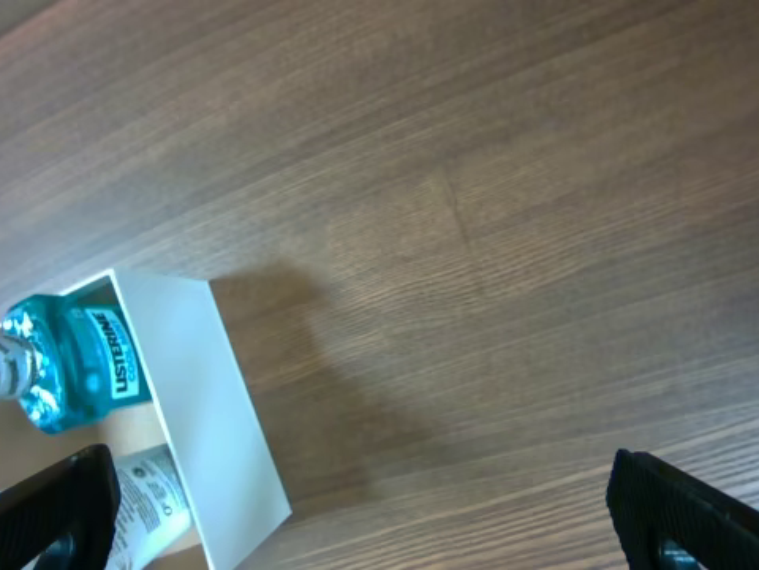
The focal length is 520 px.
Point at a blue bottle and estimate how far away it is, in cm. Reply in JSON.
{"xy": [56, 363], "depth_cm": 26.5}
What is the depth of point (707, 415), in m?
0.312
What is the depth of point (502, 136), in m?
0.352
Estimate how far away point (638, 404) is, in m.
0.321
